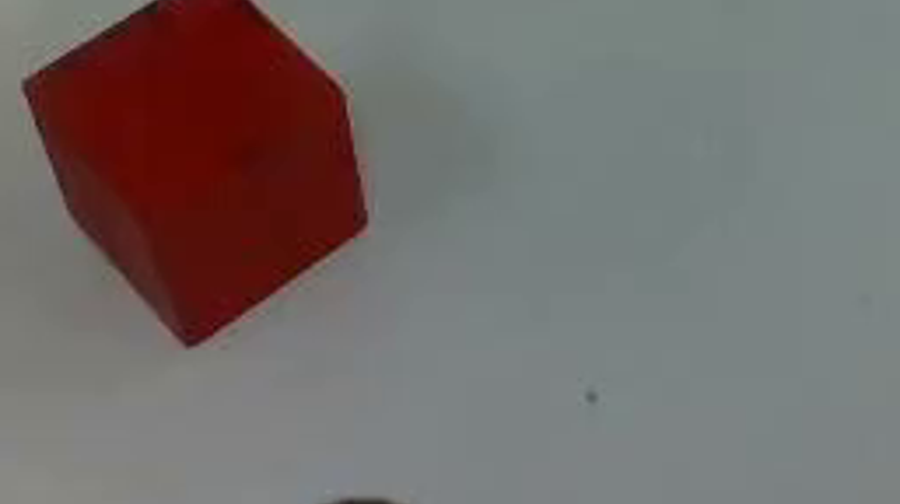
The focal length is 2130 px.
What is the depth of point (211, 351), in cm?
44.8
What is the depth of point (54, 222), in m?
0.47
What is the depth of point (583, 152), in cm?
47.8
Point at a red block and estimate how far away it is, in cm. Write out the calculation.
Pixel: (190, 127)
Opposite edges: (122, 26), (291, 279)
Span in pixels = √((291 − 122)² + (279 − 26)²) = 304 px
Actual span ≈ 6.4 cm
Distance = focal length × actual span ÷ span in pixels = 2130 × 6.4 ÷ 304 = 44.8 cm
